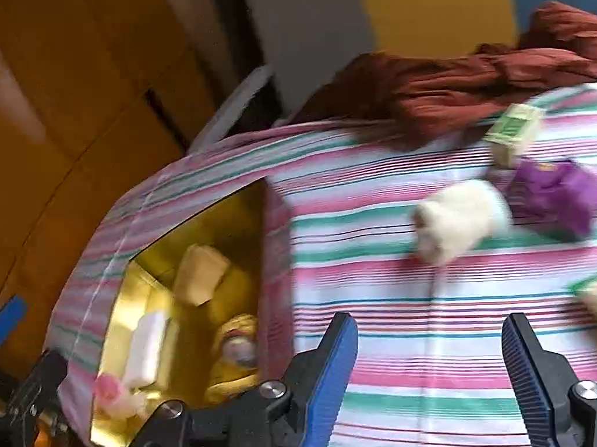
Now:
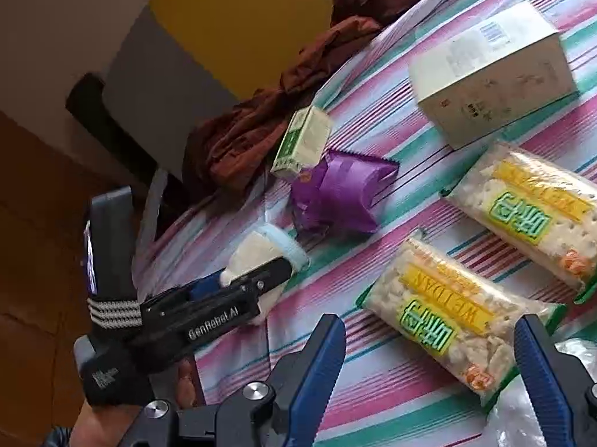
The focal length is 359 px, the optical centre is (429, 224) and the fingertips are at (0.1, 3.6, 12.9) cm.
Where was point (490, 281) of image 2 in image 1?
out of view
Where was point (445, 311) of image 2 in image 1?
out of view
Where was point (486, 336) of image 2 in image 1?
out of view
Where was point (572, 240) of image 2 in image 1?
out of view
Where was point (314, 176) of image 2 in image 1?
[556, 171]
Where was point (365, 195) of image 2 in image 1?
[592, 208]
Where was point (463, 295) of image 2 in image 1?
out of view
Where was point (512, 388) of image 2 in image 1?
out of view
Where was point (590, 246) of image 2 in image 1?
out of view
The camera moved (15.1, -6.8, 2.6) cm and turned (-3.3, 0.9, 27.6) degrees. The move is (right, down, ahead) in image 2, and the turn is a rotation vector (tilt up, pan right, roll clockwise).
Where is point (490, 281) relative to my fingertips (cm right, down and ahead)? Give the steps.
In image 1: out of view, so can't triangulate
Depth by eye: about 17.9 cm
Right of the camera = (x - centre x) * depth / focal length = (490 - 429) * 17.9 / 359 = 3.0 cm
Down from the camera = (y - centre y) * depth / focal length = (281 - 224) * 17.9 / 359 = 2.8 cm
Offset = (right, down, depth) - fingertips = (3.0, 2.8, 17.9) - (0.1, 3.6, 12.9) = (2.9, -0.8, 5.0) cm
Between the fingers? no
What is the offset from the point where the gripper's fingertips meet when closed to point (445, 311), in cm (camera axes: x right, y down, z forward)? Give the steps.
In image 1: out of view, so can't triangulate
Depth by eye: about 17.7 cm
Right of the camera = (x - centre x) * depth / focal length = (445 - 429) * 17.7 / 359 = 0.8 cm
Down from the camera = (y - centre y) * depth / focal length = (311 - 224) * 17.7 / 359 = 4.3 cm
Offset = (right, down, depth) - fingertips = (0.8, 4.3, 17.7) - (0.1, 3.6, 12.9) = (0.7, 0.7, 4.8) cm
Between the fingers? no
